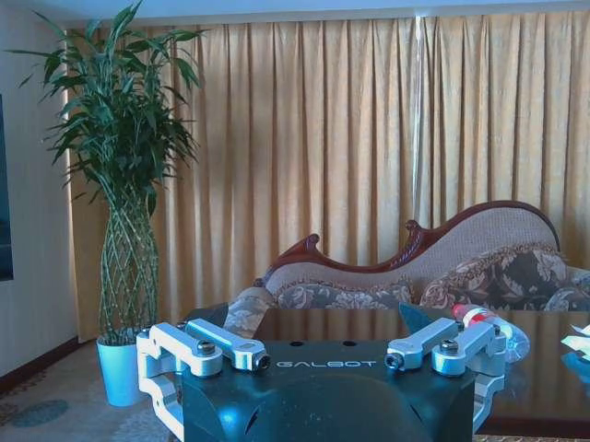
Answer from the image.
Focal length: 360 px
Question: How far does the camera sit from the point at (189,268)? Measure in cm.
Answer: 269.1 cm.

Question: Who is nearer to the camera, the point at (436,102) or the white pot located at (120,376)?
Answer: the white pot located at (120,376)

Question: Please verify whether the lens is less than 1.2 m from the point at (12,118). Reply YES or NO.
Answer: NO

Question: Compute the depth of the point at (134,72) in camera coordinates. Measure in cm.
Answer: It's 203.2 cm away.

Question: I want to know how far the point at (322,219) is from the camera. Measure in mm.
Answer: Close to 2614 mm.

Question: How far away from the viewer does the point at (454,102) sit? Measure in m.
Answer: About 2.540 m from the camera.

